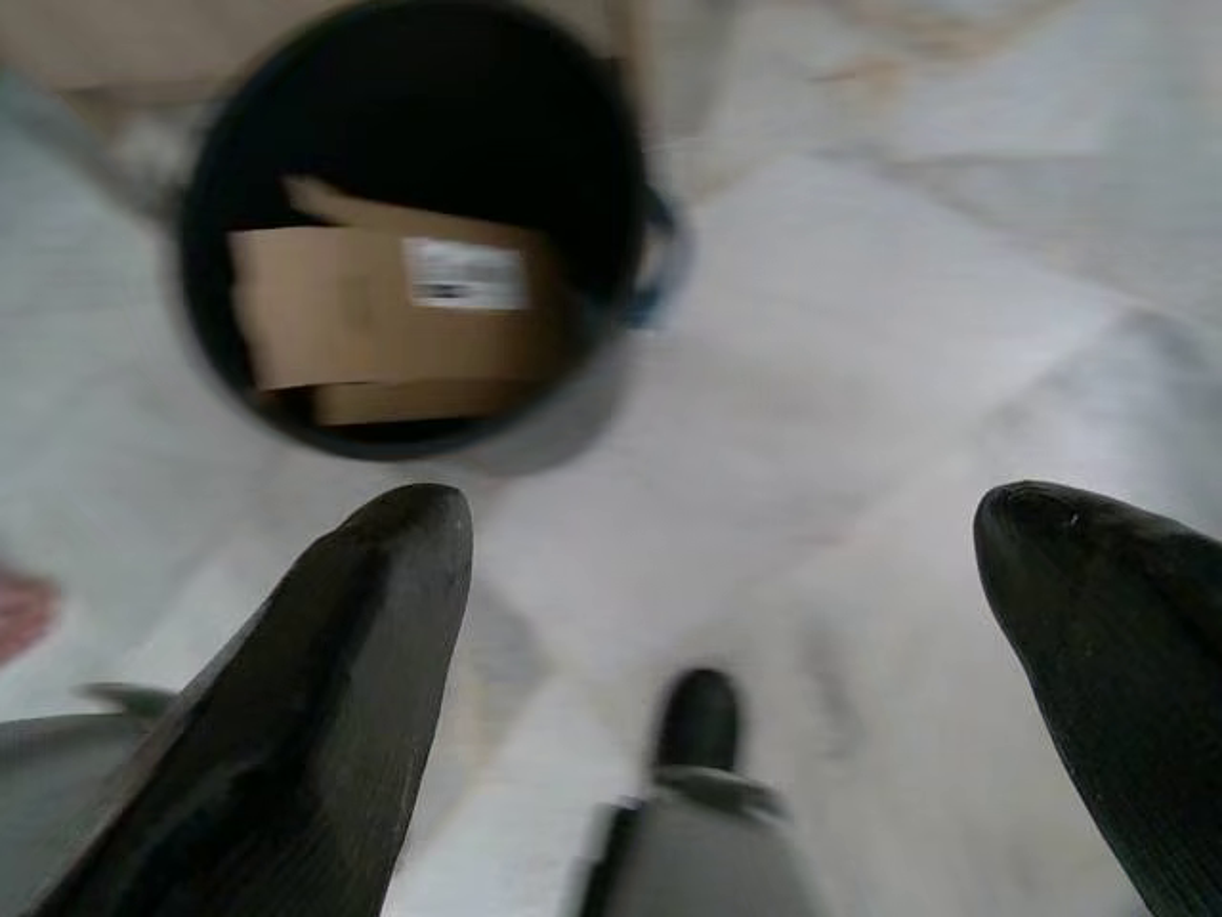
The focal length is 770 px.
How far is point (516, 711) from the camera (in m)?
0.655
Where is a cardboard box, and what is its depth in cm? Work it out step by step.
Location: (405, 314)
Opposite edges: (395, 207), (410, 419)
Apparent size = sqrt((410 - 395)^2 + (419 - 207)^2) = 213 px
Real size: about 15.1 cm
Depth = focal length * real size / apparent size = 770 * 15.1 / 213 = 54.6 cm
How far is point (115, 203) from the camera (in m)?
0.835
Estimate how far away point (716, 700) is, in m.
0.616
